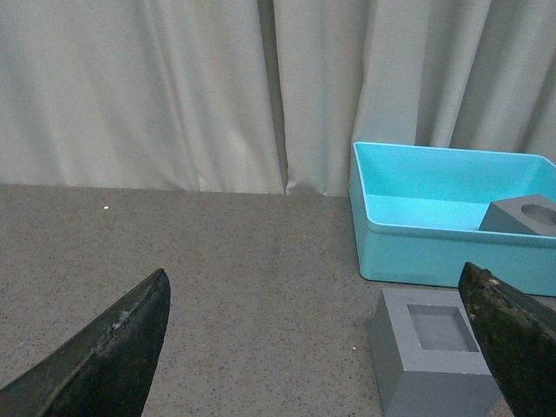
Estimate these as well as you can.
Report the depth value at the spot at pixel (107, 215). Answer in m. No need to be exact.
0.59 m.
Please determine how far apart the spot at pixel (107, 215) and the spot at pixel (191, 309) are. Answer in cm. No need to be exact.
27 cm.
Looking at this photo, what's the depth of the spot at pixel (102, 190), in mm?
657 mm.
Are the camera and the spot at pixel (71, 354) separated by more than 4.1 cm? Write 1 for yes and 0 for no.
1
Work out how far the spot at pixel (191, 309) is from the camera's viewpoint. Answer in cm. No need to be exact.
43 cm.
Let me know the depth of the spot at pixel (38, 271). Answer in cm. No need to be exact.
48 cm.
